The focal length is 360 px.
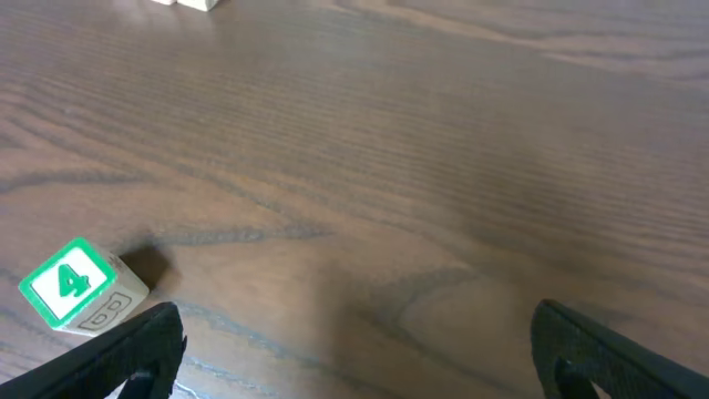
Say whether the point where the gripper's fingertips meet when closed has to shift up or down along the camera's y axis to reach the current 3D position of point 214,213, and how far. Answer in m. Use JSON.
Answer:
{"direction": "up", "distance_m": 0.026}

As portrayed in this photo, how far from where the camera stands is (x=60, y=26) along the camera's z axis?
260 millimetres

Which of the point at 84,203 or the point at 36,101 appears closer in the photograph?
the point at 84,203

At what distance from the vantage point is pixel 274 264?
0.611 ft

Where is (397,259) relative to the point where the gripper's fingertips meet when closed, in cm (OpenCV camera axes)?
(2.4, -0.2, 9.5)

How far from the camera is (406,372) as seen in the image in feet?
0.54

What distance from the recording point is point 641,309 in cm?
18.2

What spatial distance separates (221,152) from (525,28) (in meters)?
0.24

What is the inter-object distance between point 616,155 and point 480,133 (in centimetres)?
8.6

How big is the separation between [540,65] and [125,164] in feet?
0.93

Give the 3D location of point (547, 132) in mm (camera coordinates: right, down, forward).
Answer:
(127, -42, 231)

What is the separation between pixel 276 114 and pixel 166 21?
0.12 meters

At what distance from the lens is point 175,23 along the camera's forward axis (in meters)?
0.27

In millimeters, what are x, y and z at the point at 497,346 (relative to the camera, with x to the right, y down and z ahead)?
(70, 71, 171)

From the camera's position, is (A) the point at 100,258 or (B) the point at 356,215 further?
(B) the point at 356,215

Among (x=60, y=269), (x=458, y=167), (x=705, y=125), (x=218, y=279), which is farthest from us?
(x=705, y=125)

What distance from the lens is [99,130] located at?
0.722 feet

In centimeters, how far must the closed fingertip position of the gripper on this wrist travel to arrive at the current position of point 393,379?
8.7

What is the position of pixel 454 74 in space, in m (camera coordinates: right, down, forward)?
(0.072, -0.086, 0.250)

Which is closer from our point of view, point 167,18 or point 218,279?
point 218,279

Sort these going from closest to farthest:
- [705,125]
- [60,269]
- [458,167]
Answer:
1. [60,269]
2. [458,167]
3. [705,125]

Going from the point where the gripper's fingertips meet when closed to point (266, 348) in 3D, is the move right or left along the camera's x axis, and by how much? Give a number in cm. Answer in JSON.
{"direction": "left", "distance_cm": 4.0}

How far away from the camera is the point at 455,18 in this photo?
278 millimetres

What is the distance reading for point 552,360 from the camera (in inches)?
3.32

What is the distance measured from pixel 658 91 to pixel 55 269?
371 mm

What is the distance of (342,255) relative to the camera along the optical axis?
0.622 ft

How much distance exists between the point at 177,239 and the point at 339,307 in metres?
0.09
